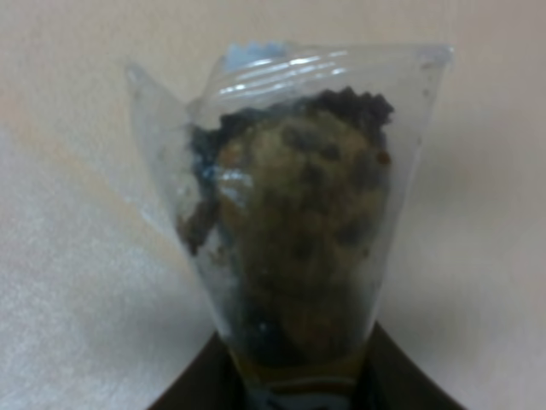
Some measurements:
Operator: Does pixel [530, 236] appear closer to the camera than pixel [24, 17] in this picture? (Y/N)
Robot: N
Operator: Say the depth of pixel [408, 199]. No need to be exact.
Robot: 232 millimetres
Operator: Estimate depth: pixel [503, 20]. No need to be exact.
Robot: 211 millimetres
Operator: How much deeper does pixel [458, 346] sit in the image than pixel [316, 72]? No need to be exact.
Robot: 58 millimetres
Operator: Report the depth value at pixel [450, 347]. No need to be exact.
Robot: 267 millimetres
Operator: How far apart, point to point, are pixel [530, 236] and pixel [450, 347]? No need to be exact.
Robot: 68 millimetres
